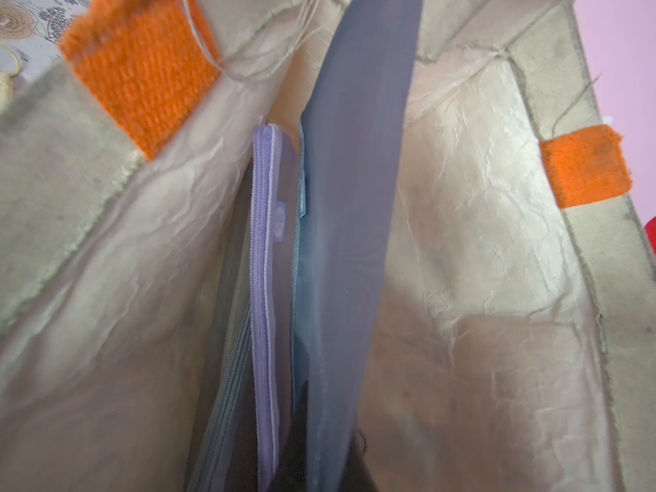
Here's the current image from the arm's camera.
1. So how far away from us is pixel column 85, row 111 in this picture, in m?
~0.069 metres
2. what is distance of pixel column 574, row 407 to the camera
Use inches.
~6.0 inches
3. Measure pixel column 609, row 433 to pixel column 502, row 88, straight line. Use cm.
~17.6 centimetres
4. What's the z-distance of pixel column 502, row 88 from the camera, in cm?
~16.4 centimetres
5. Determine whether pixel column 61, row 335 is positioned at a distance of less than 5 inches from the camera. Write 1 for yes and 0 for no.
1
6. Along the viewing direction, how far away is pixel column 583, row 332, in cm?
~16.5 centimetres
